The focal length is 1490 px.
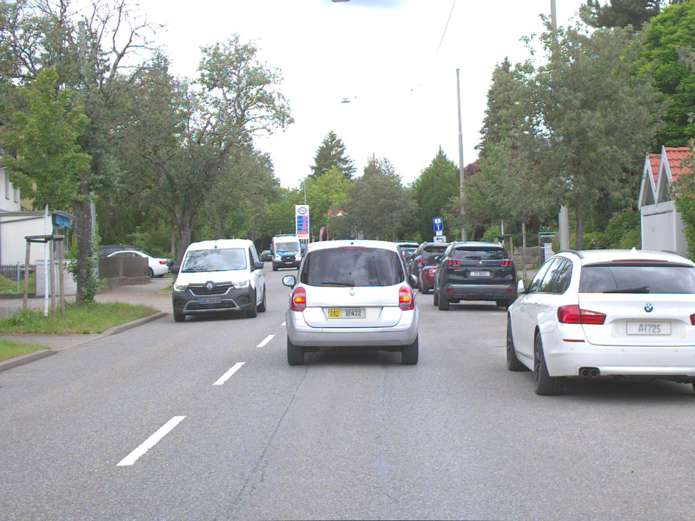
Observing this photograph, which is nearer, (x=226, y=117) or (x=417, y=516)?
(x=417, y=516)

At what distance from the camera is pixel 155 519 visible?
334 inches

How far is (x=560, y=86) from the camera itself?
108 feet

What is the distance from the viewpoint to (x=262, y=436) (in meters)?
12.0

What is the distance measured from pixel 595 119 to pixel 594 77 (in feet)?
5.21

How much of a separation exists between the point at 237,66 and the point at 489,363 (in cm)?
3454

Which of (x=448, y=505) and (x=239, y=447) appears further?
(x=239, y=447)

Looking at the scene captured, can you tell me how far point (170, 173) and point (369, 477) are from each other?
44867mm

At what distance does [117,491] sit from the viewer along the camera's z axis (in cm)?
958

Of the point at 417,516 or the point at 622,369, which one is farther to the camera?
the point at 622,369

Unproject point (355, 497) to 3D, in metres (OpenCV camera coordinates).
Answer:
(0.05, 1.42, 8.95)

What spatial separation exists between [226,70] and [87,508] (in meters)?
45.5

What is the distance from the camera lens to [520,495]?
915cm

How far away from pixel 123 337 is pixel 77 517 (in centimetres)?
1921

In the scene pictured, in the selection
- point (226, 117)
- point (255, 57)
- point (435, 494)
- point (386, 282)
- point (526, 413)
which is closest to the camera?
point (435, 494)

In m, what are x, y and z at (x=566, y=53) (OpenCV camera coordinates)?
(4.93, -4.63, 33.41)

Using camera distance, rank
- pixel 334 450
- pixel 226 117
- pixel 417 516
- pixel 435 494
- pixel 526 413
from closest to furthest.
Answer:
pixel 417 516
pixel 435 494
pixel 334 450
pixel 526 413
pixel 226 117

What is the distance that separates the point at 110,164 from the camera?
35.2 metres

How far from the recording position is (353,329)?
17.6 m

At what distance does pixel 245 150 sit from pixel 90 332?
83.0 ft

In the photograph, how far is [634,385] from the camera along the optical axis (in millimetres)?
14585

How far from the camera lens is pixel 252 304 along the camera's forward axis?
32.8 metres

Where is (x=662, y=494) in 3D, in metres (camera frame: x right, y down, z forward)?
(1.95, 1.44, 9.19)
